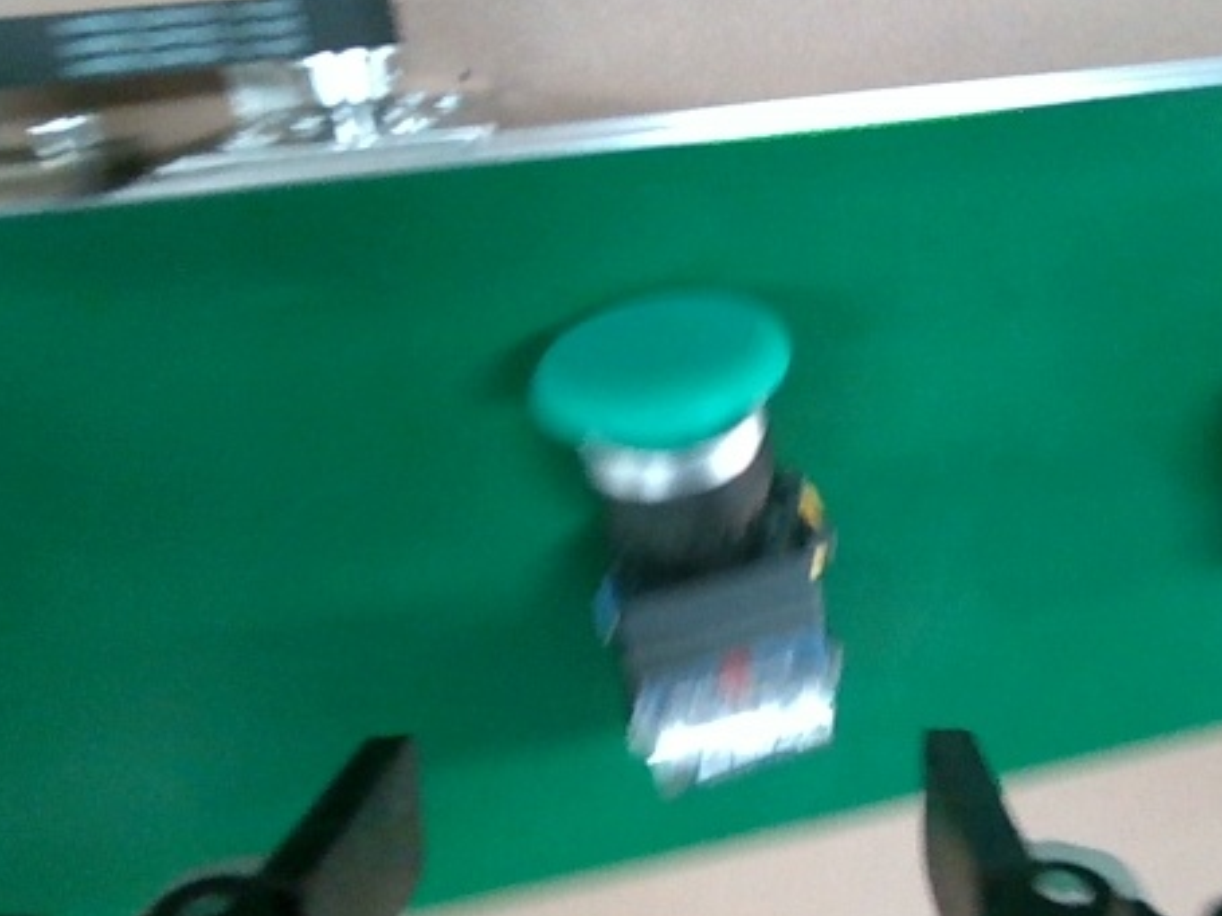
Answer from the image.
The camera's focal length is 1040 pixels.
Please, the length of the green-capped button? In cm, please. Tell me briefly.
Around 4.2cm long.
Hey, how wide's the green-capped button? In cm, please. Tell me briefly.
Around 2.6cm across.
